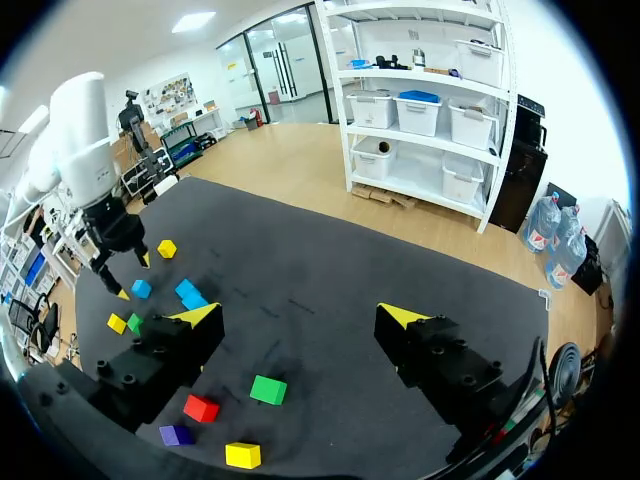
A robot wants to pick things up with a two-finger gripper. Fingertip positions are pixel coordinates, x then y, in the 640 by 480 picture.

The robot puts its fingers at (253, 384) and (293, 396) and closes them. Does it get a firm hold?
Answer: Yes

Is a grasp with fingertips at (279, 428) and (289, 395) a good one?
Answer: No

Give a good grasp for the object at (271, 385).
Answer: [[247, 387], [301, 393]]

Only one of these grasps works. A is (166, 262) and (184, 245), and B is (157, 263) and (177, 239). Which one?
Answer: B

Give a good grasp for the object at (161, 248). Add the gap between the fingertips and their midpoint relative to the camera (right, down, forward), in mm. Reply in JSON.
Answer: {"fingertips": [[161, 260], [178, 243]], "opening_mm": 60, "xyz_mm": [-322, 44, 422]}

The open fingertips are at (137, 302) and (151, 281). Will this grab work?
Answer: Yes

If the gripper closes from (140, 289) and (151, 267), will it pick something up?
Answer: No

